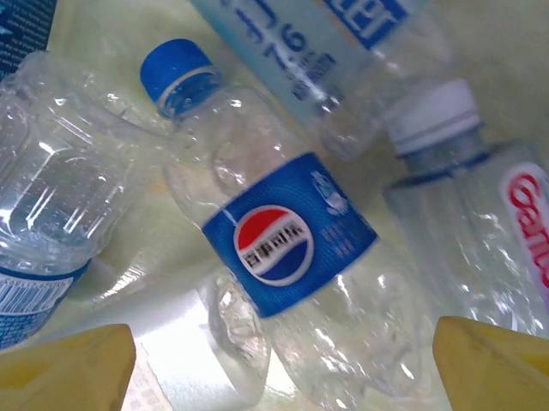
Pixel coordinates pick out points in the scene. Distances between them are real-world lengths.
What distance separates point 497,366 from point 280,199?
0.071 metres

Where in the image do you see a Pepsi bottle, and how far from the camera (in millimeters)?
(284, 248), 110 millimeters

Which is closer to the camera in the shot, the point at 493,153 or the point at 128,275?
the point at 493,153

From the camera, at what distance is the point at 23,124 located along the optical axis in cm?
11.3

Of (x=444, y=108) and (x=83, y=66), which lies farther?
(x=83, y=66)

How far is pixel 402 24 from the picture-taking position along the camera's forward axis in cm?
10.0

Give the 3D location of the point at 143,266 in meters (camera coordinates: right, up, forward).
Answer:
(-0.072, -0.033, 0.179)

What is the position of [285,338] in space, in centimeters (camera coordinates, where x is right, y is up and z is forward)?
(0.3, -4.6, 11.7)

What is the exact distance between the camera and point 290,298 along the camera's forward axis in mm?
111

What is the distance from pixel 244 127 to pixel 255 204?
2.9cm

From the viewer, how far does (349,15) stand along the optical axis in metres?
0.100

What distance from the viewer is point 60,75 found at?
117 millimetres

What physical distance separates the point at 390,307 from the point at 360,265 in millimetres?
18

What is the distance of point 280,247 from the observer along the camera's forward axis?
0.362ft

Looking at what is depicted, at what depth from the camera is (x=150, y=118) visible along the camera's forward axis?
0.554 ft

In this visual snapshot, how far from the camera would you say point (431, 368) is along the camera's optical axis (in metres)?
0.170

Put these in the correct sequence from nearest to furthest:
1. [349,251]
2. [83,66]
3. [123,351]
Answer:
[123,351], [349,251], [83,66]
